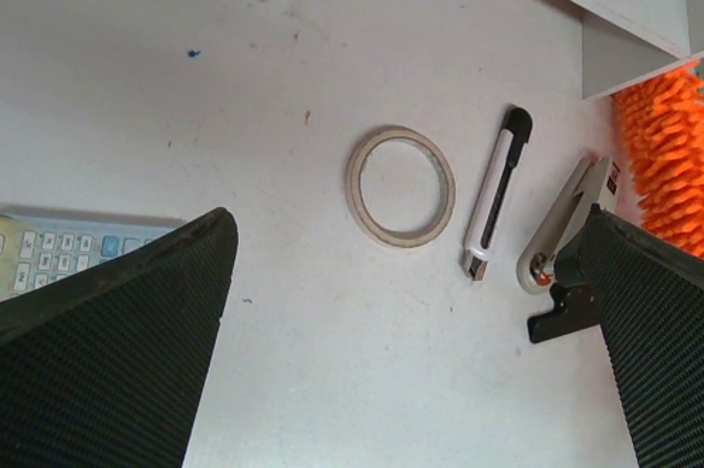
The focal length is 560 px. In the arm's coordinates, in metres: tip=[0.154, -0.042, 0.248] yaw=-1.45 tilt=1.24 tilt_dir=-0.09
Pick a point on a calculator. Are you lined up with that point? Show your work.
Calculator: pixel (14, 255)
Going straight down, the gripper lands at: (207, 281)
Gap right in the picture ≈ -0.100 m
Gap up in the picture ≈ 0.008 m
Picture right, in the arm's axes = (cos(yaw), sin(yaw)) = (cos(-1.45), sin(-1.45)) = (0.121, -0.993)
Picture up, in the arm's axes = (-sin(yaw), cos(yaw)) = (0.993, 0.121)
Move = gap right × picture right + gap up × picture up = -0.100 × (0.121, -0.993) + 0.008 × (0.993, 0.121) = (-0.004, 0.100) m
Target = tip + move = (0.154, -0.042) + (-0.004, 0.100) = (0.150, 0.058) m
Length of the move = √((-0.004)² + 0.100²) = 0.100 m
Lined up (within 0.02 m)? 0.100 ≥ 0.02, so no
